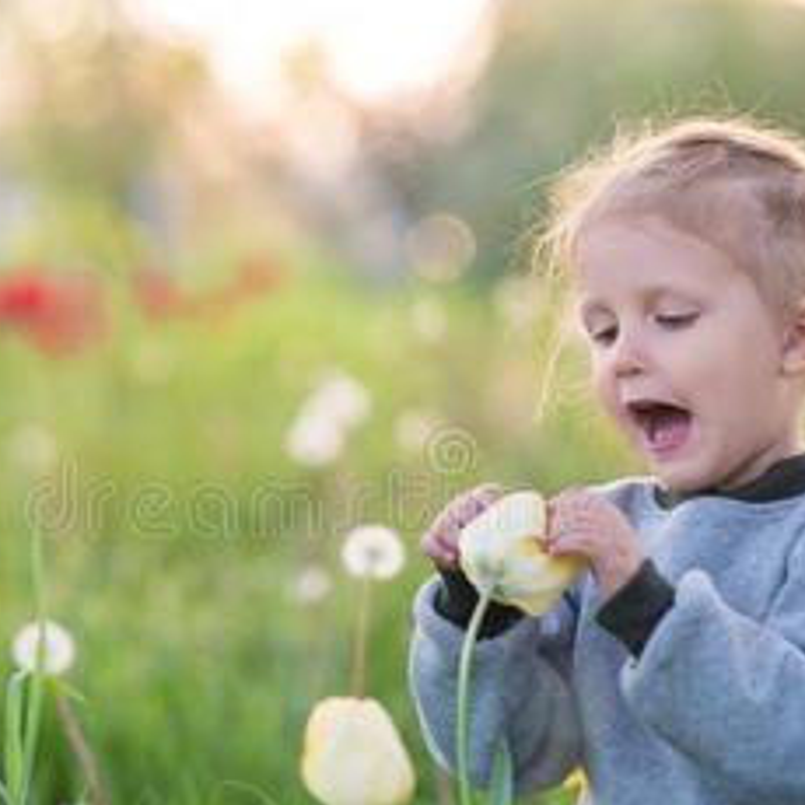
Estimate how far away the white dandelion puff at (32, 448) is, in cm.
455.5
